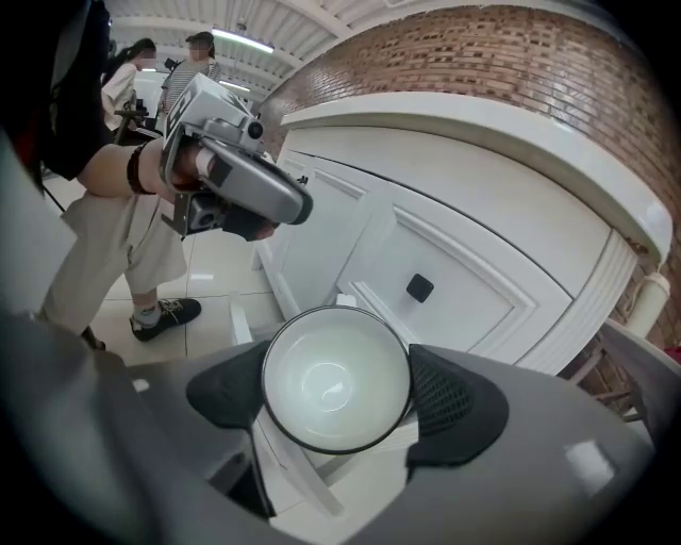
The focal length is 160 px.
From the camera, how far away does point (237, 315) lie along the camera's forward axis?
18.2 cm

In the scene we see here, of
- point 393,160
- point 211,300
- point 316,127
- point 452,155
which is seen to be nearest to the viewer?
point 452,155

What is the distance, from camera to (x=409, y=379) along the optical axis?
74 millimetres

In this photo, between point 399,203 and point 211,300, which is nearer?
point 399,203

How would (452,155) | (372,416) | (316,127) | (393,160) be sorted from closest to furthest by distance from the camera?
(372,416) → (452,155) → (393,160) → (316,127)

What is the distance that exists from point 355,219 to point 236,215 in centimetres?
20.6

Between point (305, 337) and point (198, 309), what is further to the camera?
point (198, 309)

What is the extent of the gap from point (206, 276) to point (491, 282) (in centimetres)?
103.3

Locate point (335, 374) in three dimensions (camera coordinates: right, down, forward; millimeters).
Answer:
(-3, 61, 85)

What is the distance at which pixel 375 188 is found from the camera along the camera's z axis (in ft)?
0.855

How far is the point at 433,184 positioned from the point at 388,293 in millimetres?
175

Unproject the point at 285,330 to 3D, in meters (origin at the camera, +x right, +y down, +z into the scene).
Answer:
(-0.029, 0.031, 0.077)

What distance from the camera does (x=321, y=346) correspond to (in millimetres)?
87

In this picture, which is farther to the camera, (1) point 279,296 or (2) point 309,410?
(1) point 279,296

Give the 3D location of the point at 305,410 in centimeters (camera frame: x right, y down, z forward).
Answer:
(-2.0, 7.7, 7.1)

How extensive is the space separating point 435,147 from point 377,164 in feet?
0.358

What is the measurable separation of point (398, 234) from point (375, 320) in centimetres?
18.5

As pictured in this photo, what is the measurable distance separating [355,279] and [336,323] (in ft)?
0.721

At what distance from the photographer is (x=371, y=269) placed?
0.275 meters

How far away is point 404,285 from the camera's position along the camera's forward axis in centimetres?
23.0

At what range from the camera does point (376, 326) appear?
84mm

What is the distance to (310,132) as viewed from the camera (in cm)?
45.8

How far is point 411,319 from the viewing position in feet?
0.726
